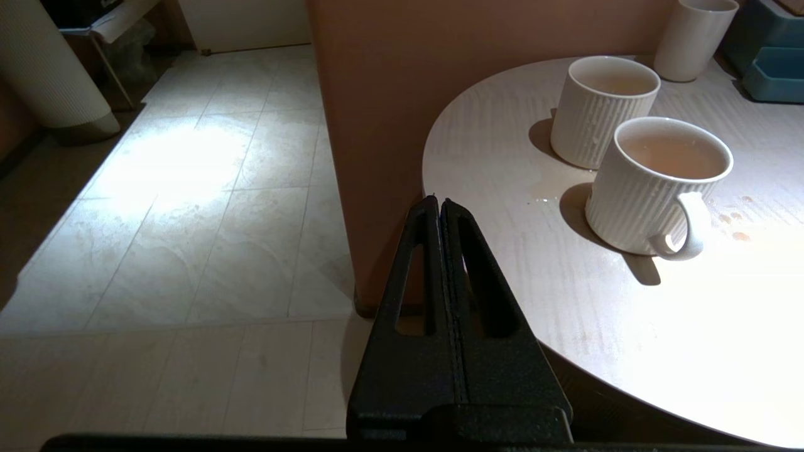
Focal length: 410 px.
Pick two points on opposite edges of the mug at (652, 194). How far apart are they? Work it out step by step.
Actual span ≈ 12.5 cm
Opposite edges: (628, 251), (685, 122)
Span in the image = √((685 − 628)² + (251 − 122)²) = 141 px
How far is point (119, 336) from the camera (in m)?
1.29
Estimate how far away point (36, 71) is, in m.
1.74
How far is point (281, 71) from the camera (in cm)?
247.0
